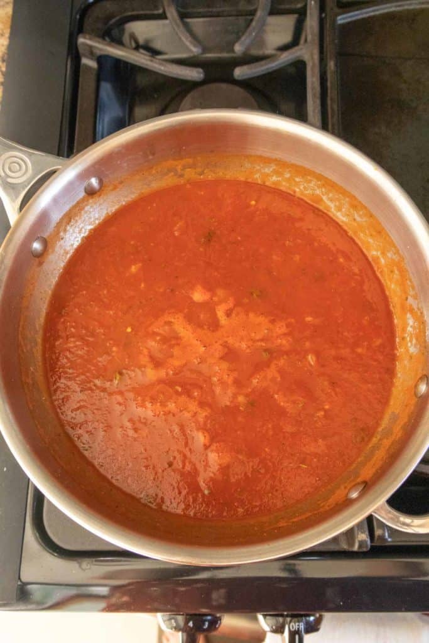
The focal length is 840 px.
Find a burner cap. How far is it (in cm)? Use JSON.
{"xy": [218, 98], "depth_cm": 83.5}
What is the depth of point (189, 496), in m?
0.74
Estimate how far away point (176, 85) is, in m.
0.84
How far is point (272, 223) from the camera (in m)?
0.80
